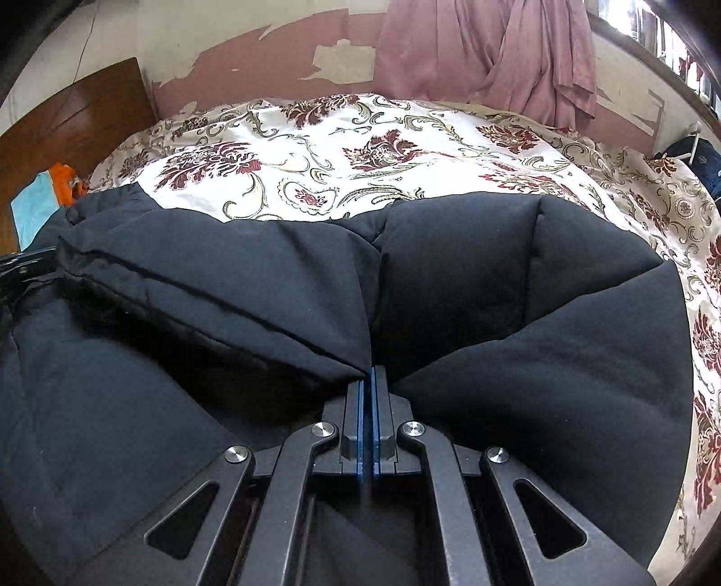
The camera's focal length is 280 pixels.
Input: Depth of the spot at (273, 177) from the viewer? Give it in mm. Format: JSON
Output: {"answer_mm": 287}
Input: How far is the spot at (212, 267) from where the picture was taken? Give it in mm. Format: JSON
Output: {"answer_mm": 106}
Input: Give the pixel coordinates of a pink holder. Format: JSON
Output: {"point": null}
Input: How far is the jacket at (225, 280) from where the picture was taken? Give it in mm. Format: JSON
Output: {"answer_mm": 105}
